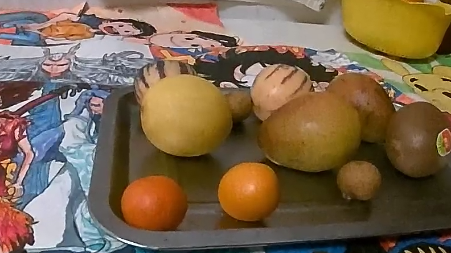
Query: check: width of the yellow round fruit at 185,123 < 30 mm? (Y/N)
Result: N
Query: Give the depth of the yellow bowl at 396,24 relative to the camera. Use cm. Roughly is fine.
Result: About 52 cm
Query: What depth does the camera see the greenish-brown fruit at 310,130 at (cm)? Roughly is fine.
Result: About 26 cm
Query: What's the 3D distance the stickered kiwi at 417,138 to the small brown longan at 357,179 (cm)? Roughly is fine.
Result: About 7 cm
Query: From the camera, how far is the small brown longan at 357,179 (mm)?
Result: About 249 mm
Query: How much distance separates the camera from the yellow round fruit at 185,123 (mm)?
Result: About 268 mm
